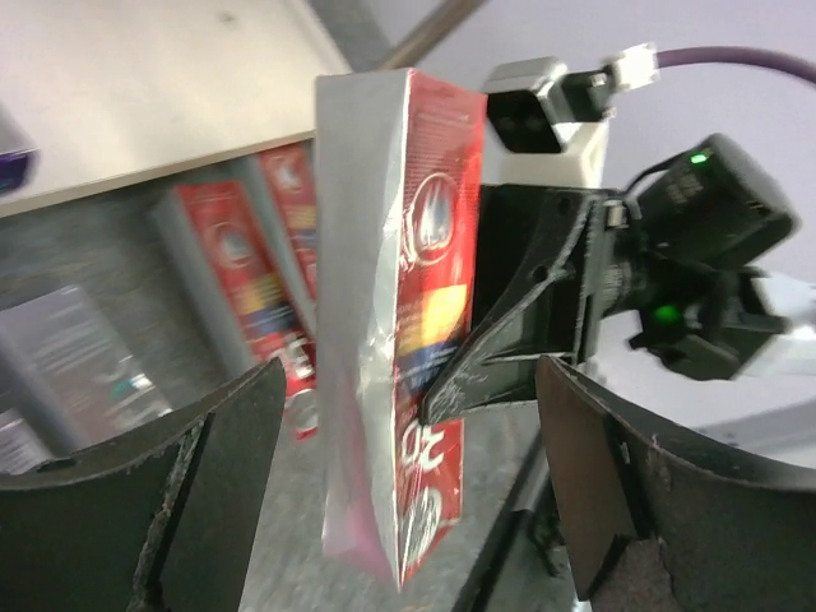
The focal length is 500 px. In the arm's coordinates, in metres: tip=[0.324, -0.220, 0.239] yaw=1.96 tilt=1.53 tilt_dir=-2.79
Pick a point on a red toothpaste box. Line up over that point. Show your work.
Red toothpaste box: pixel (398, 188)
Where the gripper would land: (134, 513)
Gap right in the image ≈ -0.018 m (as if seen from straight overhead; perspective puts the point's pixel right of the landing spot)
Gap up in the image ≈ 0.056 m
Image right, in the arm's axes = (cos(yaw), sin(yaw)) = (cos(1.96), sin(1.96)) = (-0.379, 0.925)
Image up, in the arm's axes = (-sin(yaw), cos(yaw)) = (-0.925, -0.379)
Move = gap right · image right + gap up · image up = -0.018 · (-0.379, 0.925) + 0.056 · (-0.925, -0.379) = (-0.045, -0.038) m
Target = tip + move = (0.324, -0.220) + (-0.045, -0.038) = (0.279, -0.258) m
Distance to move = √((-0.045)² + (-0.038)²) = 0.059 m
Lined up before moving (within 0.02 m)? 0.059 ≥ 0.02, so no
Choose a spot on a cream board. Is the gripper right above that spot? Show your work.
Cream board: pixel (129, 92)
Where the gripper would land: (134, 513)
Gap right in the image ≈ -0.102 m
Gap up in the image ≈ 0.221 m
Image right, in the arm's axes = (cos(yaw), sin(yaw)) = (cos(1.96), sin(1.96)) = (-0.379, 0.925)
Image up, in the arm's axes = (-sin(yaw), cos(yaw)) = (-0.925, -0.379)
Move = gap right · image right + gap up · image up = -0.102 · (-0.379, 0.925) + 0.221 · (-0.925, -0.379) = (-0.166, -0.178) m
Target = tip + move = (0.324, -0.220) + (-0.166, -0.178) = (0.158, -0.398) m
Distance to move = √((-0.166)² + (-0.178)²) = 0.243 m
Lined up (within 0.02 m)? 0.243 ≥ 0.02, so no
